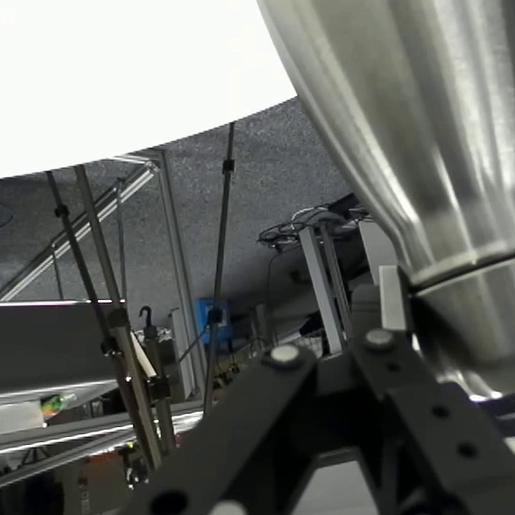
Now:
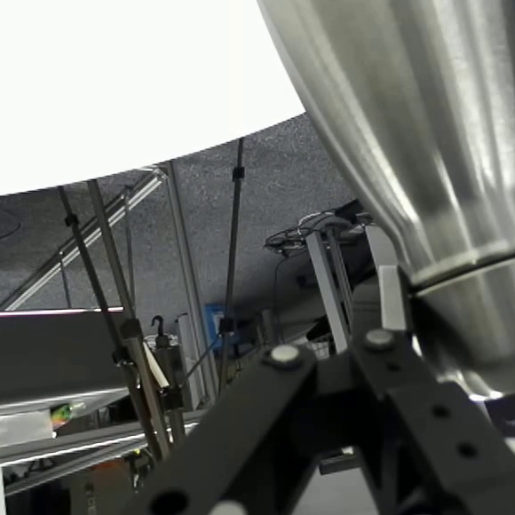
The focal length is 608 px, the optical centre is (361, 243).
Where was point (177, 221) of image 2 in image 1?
[169, 214]
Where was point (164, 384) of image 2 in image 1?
[151, 374]
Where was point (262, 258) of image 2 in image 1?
[255, 253]
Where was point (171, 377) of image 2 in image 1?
[159, 368]
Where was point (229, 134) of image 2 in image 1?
[209, 122]
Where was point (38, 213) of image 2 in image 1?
[30, 205]
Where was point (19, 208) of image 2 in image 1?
[12, 199]
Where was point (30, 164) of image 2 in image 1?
[11, 150]
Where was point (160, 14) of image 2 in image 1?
[135, 1]
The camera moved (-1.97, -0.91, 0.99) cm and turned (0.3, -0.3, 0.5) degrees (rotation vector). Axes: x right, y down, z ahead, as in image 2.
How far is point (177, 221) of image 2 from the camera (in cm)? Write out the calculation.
In image 1: (169, 214)
Lens distortion: small
Corrected for the turn = (169, 214) rotated by (-0.3, 0.3, -0.5) degrees = (172, 219)
Shift in x = 172 - 177 = -5 px, too small to triangulate
Depth ~ 201.4 cm
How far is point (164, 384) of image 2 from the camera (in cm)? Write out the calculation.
In image 1: (151, 374)
Lens distortion: small
Corrected for the turn = (151, 374) rotated by (-0.3, 0.3, -0.5) degrees = (155, 379)
Shift in x = 155 - 164 = -9 px, too small to triangulate
Depth ~ 119.8 cm
